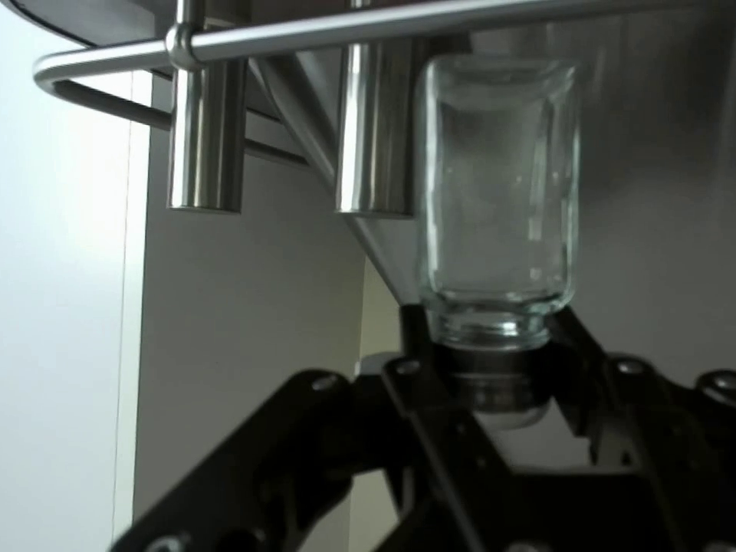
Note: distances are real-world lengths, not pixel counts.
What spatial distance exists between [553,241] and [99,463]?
0.388 metres

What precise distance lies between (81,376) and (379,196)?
33.3 cm

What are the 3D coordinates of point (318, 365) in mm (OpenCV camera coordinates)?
(-52, 94, 590)

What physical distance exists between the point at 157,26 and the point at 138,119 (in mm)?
54

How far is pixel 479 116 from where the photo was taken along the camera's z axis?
14.2 centimetres

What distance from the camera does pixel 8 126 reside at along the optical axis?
466 mm

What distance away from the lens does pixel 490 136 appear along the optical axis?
0.467 feet

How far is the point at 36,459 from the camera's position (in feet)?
1.466

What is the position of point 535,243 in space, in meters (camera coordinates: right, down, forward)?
(0.043, -0.008, 0.144)

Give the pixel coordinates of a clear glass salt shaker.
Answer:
(497,184)

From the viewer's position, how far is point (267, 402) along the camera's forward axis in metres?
0.113

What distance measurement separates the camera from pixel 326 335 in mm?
597

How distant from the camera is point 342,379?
12.1 centimetres

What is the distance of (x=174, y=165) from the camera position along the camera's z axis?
0.242 meters

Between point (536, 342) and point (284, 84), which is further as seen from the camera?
point (284, 84)

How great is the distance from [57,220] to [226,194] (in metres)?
0.259

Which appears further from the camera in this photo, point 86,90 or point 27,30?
point 27,30

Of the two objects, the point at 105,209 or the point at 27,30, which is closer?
the point at 105,209
